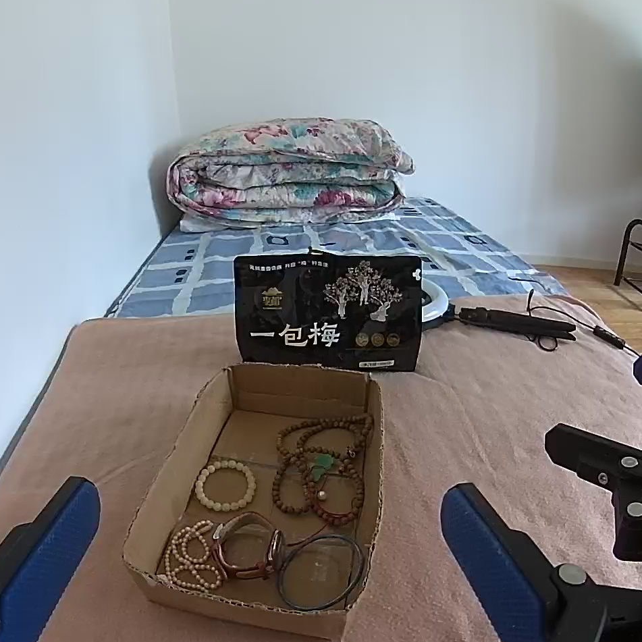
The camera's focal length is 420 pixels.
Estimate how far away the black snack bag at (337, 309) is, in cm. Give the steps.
Real size ≈ 23.2 cm
Opposite edges: (235, 307), (420, 312)
Size in the image = sqrt((420 - 235)^2 + (312 - 307)^2) = 185 px
Distance from the camera = focal length * real size / size in the image = 420 * 23.2 / 185 = 52.7 cm
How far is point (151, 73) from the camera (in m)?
1.02
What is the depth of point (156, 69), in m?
1.08
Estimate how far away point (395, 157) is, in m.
1.07
